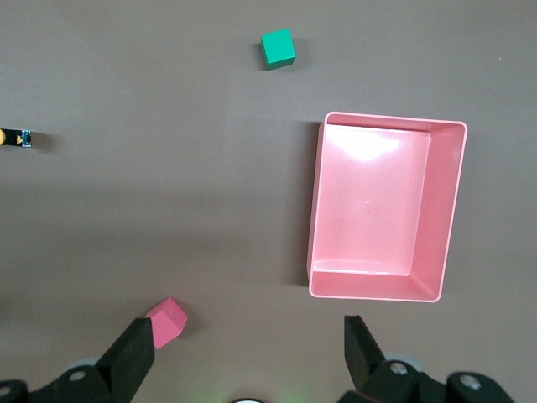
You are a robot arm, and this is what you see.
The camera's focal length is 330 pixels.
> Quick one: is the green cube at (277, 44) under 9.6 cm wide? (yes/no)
Yes
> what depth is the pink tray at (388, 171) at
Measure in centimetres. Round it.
Looks like 64 cm.
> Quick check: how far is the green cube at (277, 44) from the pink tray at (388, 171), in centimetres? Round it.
Approximately 32 cm.
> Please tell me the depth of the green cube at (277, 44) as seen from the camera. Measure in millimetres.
That's 552 mm.
